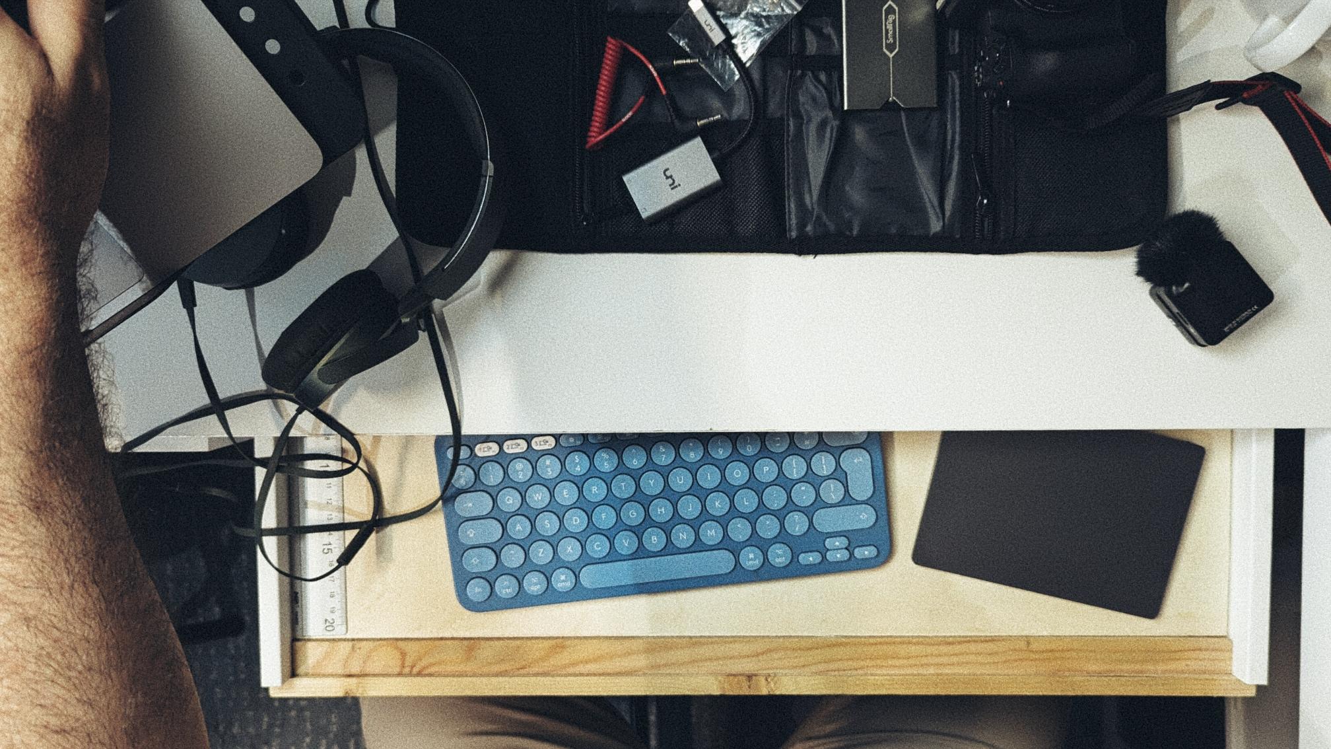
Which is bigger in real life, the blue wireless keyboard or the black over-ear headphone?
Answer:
the blue wireless keyboard
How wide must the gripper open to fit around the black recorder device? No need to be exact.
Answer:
5 cm
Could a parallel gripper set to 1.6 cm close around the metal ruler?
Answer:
no
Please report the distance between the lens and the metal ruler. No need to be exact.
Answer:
63 cm
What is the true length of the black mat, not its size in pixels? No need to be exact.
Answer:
17 cm
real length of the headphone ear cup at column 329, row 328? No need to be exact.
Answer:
8 cm
